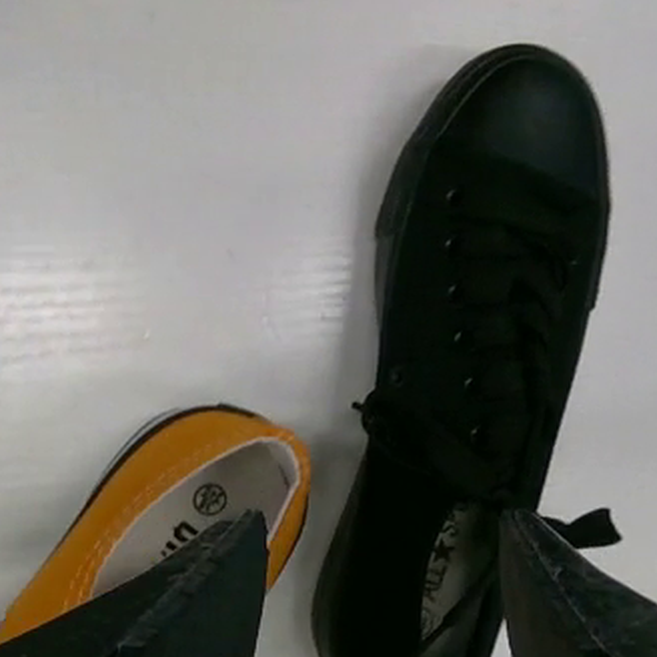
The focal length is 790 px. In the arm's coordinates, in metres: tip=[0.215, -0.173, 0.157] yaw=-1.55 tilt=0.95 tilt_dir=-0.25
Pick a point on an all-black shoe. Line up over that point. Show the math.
All-black shoe: at (477, 349)
Where the gripper would land: (286, 496)
Offset right in the image ~ 0.066 m
Offset up in the image ~ 0.048 m
Image right, in the arm's axes = (cos(yaw), sin(yaw)) = (cos(-1.55), sin(-1.55)) = (0.021, -1.000)
Image up, in the arm's axes = (-sin(yaw), cos(yaw)) = (1.000, 0.021)
Move = offset right * image right + offset up * image up = 0.066 * (0.021, -1.000) + 0.048 * (1.000, 0.021) = (0.049, -0.065) m
Target = tip + move = (0.215, -0.173) + (0.049, -0.065) = (0.264, -0.238) m
Distance to move = sqrt(0.049**2 + (-0.065)**2) = 0.081 m
Lined up before the move (within 0.02 m)? 0.081 >= 0.02, so no
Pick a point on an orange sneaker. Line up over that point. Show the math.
Orange sneaker: at (179, 511)
Where the gripper would land: (286, 496)
Offset right in the image ~ -0.028 m
Offset up in the image ~ -0.006 m
Image right, in the arm's axes = (cos(yaw), sin(yaw)) = (cos(-1.55), sin(-1.55)) = (0.021, -1.000)
Image up, in the arm's axes = (-sin(yaw), cos(yaw)) = (1.000, 0.021)
Move = offset right * image right + offset up * image up = -0.028 * (0.021, -1.000) + (-0.006) * (1.000, 0.021) = (-0.007, 0.028) m
Target = tip + move = (0.215, -0.173) + (-0.007, 0.028) = (0.208, -0.145) m
Distance to move = sqrt((-0.007)**2 + 0.028**2) = 0.029 m
Lined up before the move (within 0.02 m)? 0.029 >= 0.02, so no
